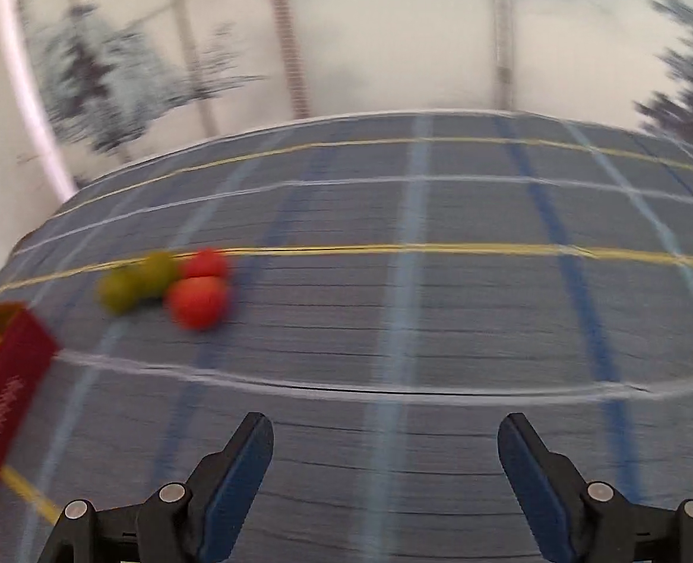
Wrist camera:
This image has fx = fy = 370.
Depth of the green fruits at (135, 282) from the viewer in millimeters? Reply in plain English.
Answer:
Approximately 237 mm.
is the camera less than 100 mm away from the matt woven blue-grey plaid cloth at (447, 334)
True or false?
Answer:
False.
Taking 320 mm as the threshold, is the spot at pixel (317, 299) beyond it from the camera? True or false?
Answer:
False.
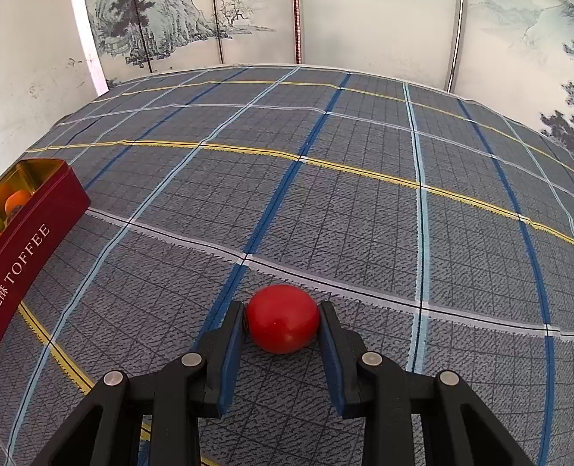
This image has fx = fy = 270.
Depth of the red tomato at (283, 318) from the viewer in millimeters? Reply in plain English.
Answer:
Approximately 100 mm.
is the camera less than 200 mm away from the spot at pixel (437, 352)
True or false?
Answer:
True.
Taking 80 mm as the threshold, is the plaid cloth at (368, 207) beyond it from the camera? True or false?
Answer:
True.
